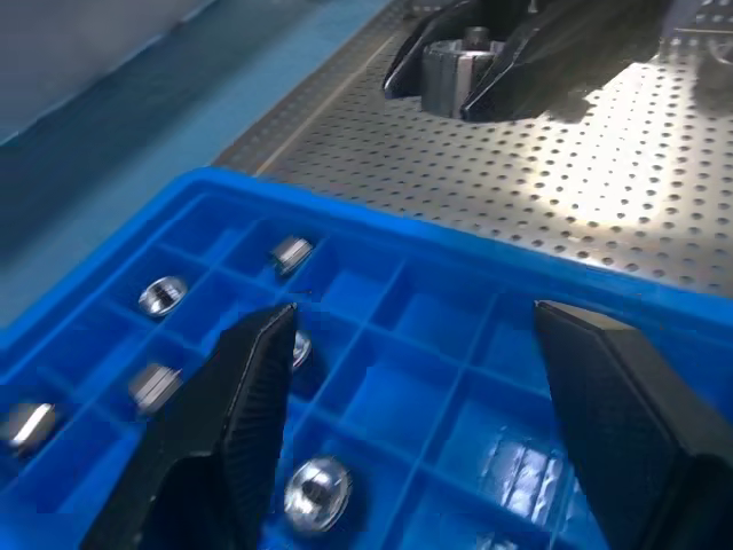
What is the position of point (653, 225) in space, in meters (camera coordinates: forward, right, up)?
(0.294, 0.193, 0.036)

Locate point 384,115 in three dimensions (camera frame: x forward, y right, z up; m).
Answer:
(0.440, 0.020, 0.162)

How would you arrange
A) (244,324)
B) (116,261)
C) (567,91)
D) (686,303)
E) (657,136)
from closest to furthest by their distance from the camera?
(244,324)
(567,91)
(686,303)
(116,261)
(657,136)

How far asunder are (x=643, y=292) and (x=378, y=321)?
5.06 inches

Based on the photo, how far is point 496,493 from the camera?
0.199m

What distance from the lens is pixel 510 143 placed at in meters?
0.376

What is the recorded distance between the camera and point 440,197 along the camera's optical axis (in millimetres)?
349

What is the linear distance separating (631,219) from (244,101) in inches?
15.84

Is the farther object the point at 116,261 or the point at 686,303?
the point at 116,261

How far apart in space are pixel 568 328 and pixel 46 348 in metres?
0.278

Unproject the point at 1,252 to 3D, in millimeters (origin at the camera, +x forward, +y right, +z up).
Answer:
(389, -319, 24)

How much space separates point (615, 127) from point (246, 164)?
0.317 metres

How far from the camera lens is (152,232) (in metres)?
0.300

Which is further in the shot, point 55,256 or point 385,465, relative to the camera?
point 55,256

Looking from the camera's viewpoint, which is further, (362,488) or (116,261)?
(116,261)

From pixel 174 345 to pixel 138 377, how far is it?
0.085 ft

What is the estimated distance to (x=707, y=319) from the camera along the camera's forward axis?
0.187 metres

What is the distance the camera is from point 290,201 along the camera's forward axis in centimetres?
28.8

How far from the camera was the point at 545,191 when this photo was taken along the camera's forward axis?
0.333 m

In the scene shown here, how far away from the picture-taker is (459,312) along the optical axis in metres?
0.263

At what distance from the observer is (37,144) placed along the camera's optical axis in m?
0.506

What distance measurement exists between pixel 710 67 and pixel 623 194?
0.176m

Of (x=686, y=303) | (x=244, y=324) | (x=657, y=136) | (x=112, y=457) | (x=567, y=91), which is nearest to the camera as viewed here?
(x=244, y=324)
